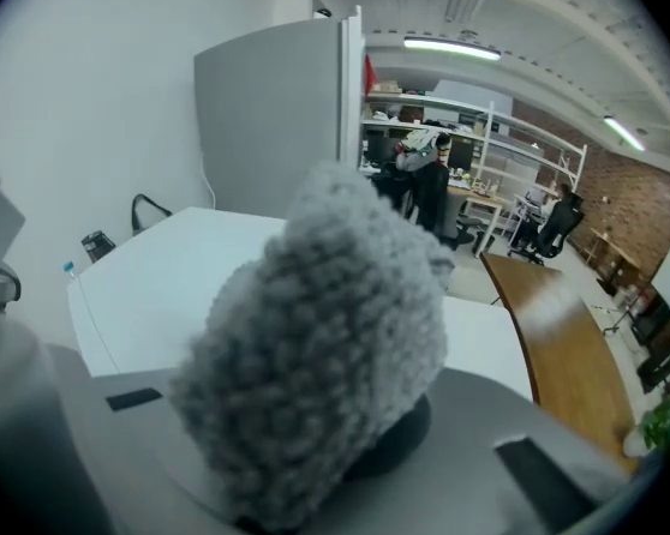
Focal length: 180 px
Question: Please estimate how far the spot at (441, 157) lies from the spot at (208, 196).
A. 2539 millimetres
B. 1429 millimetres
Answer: B

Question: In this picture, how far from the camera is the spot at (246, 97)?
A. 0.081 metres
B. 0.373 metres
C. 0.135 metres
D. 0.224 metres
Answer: B

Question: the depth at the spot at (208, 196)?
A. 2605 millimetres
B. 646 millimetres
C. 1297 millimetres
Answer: B

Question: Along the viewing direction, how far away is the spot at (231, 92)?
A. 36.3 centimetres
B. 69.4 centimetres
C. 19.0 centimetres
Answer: A

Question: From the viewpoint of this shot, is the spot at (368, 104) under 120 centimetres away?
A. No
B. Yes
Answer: A

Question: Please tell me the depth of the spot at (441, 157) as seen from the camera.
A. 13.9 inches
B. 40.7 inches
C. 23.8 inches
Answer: B

